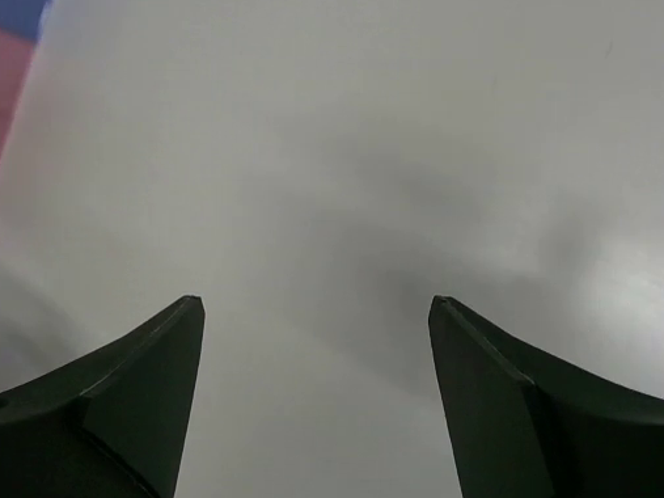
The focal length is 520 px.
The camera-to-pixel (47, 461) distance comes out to 6.5 cm.
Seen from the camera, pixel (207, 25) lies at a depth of 39.3 cm.
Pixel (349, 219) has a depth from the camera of 34.7 cm.
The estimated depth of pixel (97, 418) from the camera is 7.9 cm.
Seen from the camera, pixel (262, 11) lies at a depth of 37.3 cm.
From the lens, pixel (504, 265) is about 30.8 cm away.
